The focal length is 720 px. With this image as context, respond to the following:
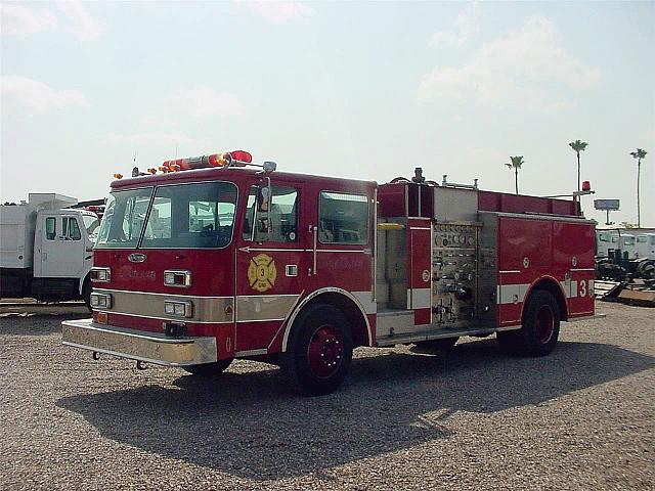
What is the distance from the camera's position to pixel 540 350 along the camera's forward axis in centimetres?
1131

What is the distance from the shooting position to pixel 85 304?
17484 mm

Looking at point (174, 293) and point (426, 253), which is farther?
point (426, 253)

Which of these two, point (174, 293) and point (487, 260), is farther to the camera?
point (487, 260)

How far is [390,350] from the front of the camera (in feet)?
39.5

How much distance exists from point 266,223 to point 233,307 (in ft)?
3.13

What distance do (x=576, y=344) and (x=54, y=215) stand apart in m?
11.8

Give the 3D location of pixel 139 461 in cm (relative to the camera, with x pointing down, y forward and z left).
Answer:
(169, 559, 147)

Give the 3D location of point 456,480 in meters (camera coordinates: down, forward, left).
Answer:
(1.71, 5.22, -0.94)

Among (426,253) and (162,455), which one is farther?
(426,253)

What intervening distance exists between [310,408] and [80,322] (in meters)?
2.95

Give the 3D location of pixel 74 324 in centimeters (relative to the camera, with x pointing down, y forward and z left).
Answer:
(90, 814, 288)

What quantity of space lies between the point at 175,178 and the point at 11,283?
10836mm

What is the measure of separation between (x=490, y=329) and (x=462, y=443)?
439 centimetres

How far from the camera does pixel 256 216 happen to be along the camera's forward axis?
24.2 feet

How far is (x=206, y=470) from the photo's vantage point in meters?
5.41

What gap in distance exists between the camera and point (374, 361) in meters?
10.8

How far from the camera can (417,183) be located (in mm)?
9805

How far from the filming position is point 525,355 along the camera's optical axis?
11.3 m

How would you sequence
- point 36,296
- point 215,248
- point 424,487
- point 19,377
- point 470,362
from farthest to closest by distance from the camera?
point 36,296 → point 470,362 → point 19,377 → point 215,248 → point 424,487

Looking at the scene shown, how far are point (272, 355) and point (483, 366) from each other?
3.77 m

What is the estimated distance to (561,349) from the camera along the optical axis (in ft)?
40.1

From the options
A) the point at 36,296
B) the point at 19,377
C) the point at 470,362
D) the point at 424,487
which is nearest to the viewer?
the point at 424,487
